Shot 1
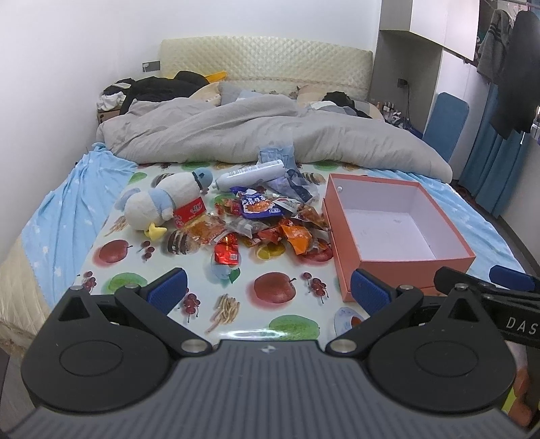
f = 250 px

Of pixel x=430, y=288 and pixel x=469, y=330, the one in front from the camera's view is pixel x=469, y=330.
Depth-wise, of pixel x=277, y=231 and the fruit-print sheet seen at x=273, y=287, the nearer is the fruit-print sheet seen at x=273, y=287.
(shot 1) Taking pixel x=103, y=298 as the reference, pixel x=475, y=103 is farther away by 60 inches.
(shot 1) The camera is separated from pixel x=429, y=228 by 25 inches.
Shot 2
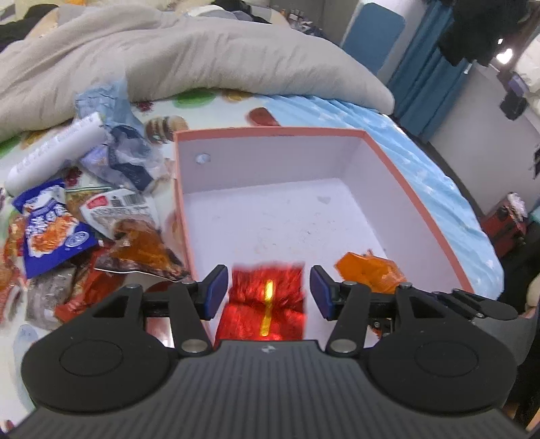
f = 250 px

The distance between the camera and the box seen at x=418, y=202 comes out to 12 inches.
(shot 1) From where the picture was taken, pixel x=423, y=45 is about 59 inches away.
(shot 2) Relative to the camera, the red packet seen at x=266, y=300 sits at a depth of 6 inches.
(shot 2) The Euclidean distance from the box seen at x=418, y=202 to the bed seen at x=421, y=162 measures 15 inches.
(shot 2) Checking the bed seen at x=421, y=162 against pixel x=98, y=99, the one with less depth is pixel x=98, y=99.
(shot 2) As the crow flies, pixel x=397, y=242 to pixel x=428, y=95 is 77 inches.
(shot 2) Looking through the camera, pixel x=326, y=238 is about 15 inches away.
